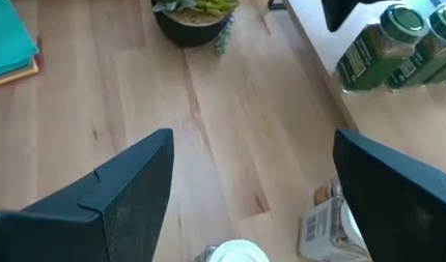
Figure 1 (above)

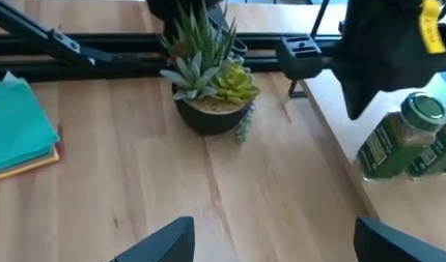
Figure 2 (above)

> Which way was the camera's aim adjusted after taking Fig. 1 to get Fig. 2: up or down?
Up
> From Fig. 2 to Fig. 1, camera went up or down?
Down
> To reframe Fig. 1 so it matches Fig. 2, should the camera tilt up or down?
Up
